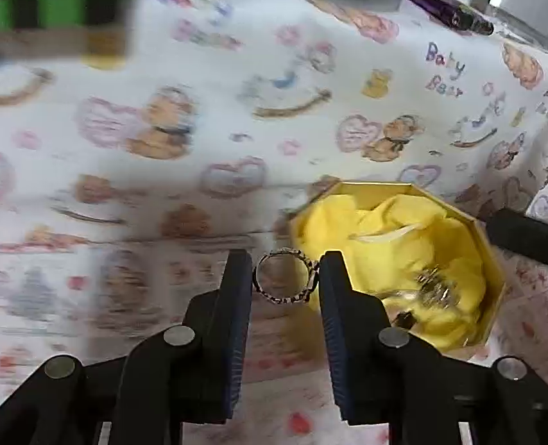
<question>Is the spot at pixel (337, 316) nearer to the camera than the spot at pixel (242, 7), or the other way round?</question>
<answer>spot at pixel (337, 316)</answer>
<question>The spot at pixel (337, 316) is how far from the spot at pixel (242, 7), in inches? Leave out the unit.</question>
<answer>4.9</answer>
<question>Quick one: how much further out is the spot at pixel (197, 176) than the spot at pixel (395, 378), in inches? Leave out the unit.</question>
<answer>4.8</answer>
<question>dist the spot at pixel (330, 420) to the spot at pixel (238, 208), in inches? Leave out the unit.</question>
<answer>5.0</answer>
